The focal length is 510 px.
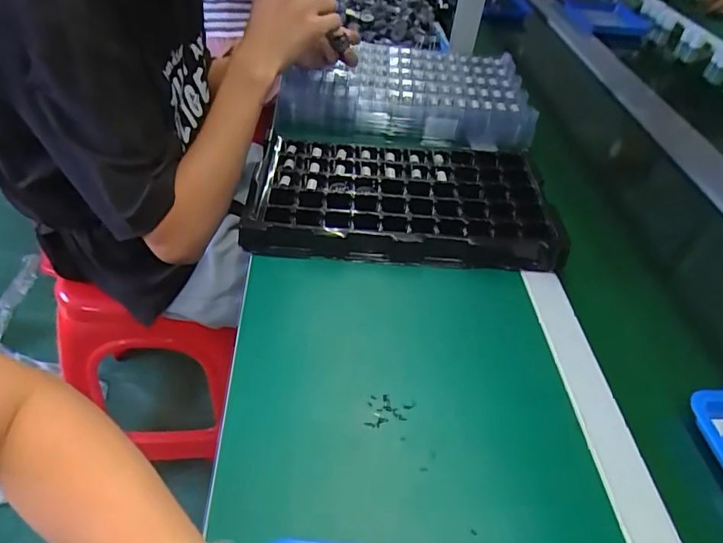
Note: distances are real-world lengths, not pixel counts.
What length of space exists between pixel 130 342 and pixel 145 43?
0.48 metres

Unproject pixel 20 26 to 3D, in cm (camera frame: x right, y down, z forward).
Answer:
(-32.3, -23.3, 48.4)

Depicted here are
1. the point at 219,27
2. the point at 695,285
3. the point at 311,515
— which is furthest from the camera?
the point at 695,285

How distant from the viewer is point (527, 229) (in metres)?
0.57

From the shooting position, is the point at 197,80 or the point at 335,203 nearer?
the point at 335,203

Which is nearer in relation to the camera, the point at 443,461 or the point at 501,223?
the point at 443,461

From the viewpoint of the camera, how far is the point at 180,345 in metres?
0.84

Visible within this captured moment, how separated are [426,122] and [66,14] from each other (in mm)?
434

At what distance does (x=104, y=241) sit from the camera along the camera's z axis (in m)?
0.67

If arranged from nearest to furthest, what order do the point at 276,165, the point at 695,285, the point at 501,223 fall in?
the point at 501,223 → the point at 276,165 → the point at 695,285

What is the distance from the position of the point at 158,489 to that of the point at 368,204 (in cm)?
38.9

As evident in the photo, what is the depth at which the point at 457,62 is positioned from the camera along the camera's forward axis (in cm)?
83.4

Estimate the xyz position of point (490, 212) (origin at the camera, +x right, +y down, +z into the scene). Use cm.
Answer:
(15.0, -6.9, 59.2)

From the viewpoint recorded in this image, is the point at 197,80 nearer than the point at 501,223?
No

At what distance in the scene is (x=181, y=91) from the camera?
68.8cm

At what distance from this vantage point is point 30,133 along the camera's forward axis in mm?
562

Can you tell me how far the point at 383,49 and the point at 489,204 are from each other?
1.233 ft

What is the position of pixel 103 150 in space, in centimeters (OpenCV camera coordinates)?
(-26.5, -12.4, 52.3)

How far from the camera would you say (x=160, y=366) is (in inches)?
48.83

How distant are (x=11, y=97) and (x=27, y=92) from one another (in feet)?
0.10

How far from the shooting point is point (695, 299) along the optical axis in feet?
4.51

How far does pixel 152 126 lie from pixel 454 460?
0.45 meters

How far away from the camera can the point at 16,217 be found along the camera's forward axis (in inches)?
54.73
